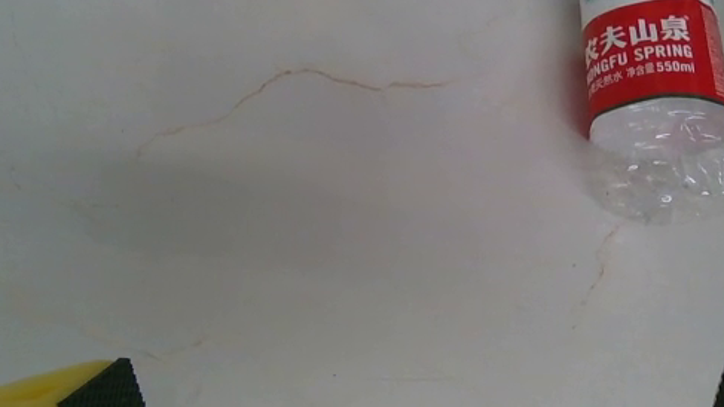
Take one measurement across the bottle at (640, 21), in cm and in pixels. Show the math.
Actual size: about 5.7 cm
Endpoints: (583, 31), (712, 10)
Size in pixels = sqrt((712 - 583)^2 + (31 - 10)^2) = 131 px
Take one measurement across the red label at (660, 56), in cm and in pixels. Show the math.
Actual size: about 5.8 cm
Endpoints: (586, 61), (722, 52)
Size in pixels = sqrt((722 - 586)^2 + (61 - 52)^2) = 136 px
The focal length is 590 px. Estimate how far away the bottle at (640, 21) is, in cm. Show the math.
Depth = focal length * actual size / size in pixels = 590 * 5.7 / 131 = 25.7 cm
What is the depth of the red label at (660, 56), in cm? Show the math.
Depth = focal length * actual size / size in pixels = 590 * 5.8 / 136 = 25.2 cm
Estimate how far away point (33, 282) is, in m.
0.166
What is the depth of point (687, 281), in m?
0.275
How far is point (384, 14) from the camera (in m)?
0.257
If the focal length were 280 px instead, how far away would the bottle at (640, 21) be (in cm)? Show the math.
Depth = focal length * actual size / size in pixels = 280 * 5.7 / 131 = 12.2 cm
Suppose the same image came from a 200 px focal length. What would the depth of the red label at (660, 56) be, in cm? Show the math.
Depth = focal length * actual size / size in pixels = 200 * 5.8 / 136 = 8.5 cm
